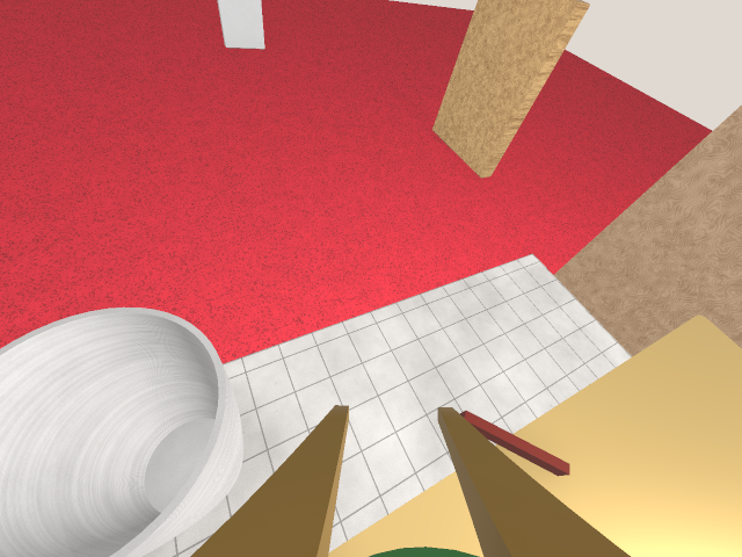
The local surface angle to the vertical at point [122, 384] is 5°.
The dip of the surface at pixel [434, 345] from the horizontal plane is 0°.
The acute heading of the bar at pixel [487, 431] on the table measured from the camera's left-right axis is 25°.
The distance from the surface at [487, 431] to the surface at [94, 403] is 28.0 centimeters.
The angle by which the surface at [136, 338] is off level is 87°.
